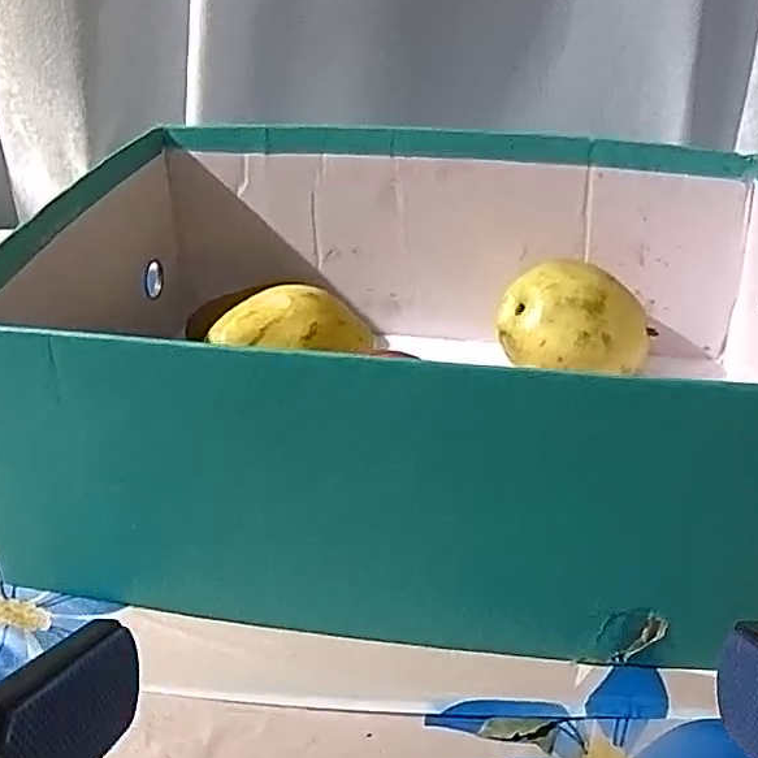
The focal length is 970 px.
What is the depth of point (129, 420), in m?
0.279
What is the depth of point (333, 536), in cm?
29.0
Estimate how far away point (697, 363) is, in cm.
46.4
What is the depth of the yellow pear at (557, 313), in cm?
42.3
